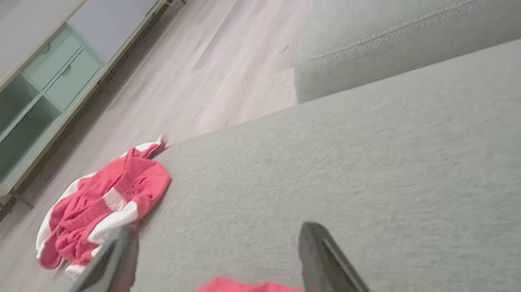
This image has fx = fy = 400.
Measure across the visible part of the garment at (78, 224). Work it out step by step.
Physical span ≈ 19.3 cm
Edges: (38, 260), (152, 160)
Span in the image = √((152 - 38)² + (260 - 160)²) = 152 px
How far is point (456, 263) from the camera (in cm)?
18.9
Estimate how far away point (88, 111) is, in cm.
276.5
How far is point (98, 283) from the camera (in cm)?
8.8
